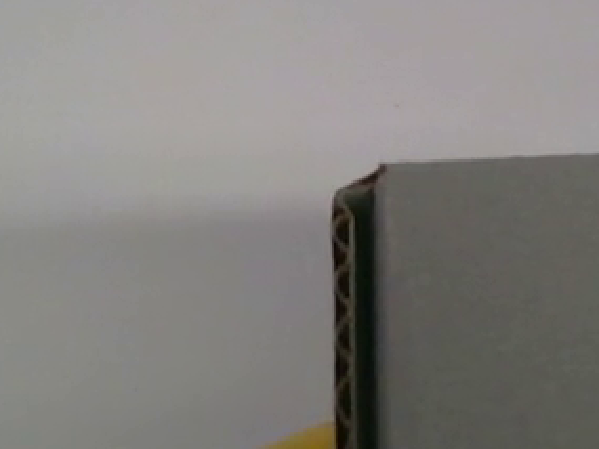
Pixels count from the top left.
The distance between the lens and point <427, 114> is 37.2 cm.
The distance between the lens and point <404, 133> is 36.1 cm.
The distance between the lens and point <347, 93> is 37.2 cm.
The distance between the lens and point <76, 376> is 26.4 cm.
